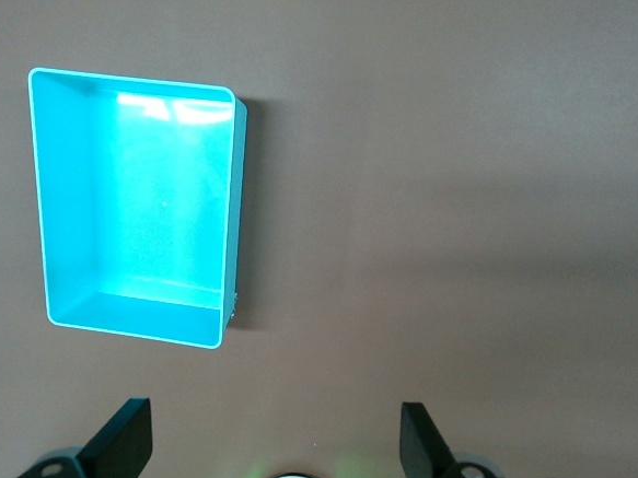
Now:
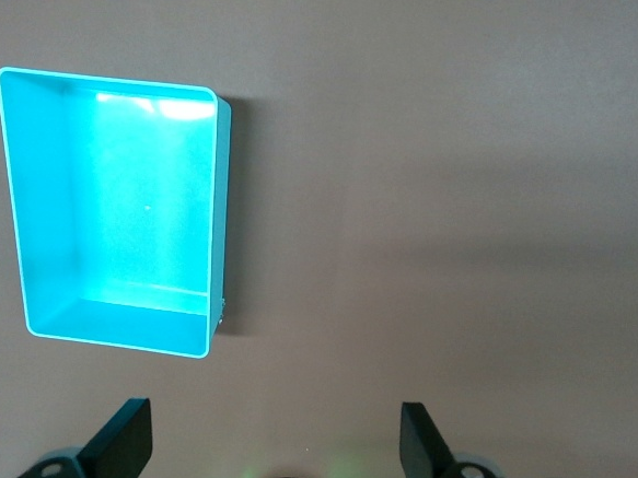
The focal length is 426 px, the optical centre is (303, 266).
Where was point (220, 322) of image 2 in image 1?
[232, 316]
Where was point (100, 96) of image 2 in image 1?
[121, 97]
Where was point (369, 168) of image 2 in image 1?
[378, 168]
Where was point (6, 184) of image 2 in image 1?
[31, 181]
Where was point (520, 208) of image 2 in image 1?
[525, 208]
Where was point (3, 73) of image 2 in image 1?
[35, 74]
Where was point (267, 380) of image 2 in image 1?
[277, 374]
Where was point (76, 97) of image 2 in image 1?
[99, 98]
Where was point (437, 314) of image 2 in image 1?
[444, 311]
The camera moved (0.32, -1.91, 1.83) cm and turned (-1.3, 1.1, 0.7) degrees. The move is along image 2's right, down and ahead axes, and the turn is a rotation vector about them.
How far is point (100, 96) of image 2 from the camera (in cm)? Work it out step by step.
Same point in image 1: (121, 97)
Lens distortion: small
Without the rotation = (121, 97) rotated by (1.3, -1.1, -0.7) degrees = (107, 87)
Parallax in y = 87 − 96 = -9 px, too small to triangulate
Estimated depth ≈ 54.4 cm
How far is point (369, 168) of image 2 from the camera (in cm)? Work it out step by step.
Same point in image 1: (378, 168)
Lens distortion: small
Without the rotation = (378, 168) rotated by (1.3, -1.1, -0.7) degrees = (369, 157)
Parallax in y = 157 − 168 = -11 px
Pixels from centre = 157 − 266 = -109 px
Depth = (focal length × move down − pixels from centre × move ahead) / parallax = (426 × (-1.91) − (-109) × 1.83) / (-11) = (-813.66 − (-199.47)) / (-11) = -614.19 / (-11) = 55.8 cm
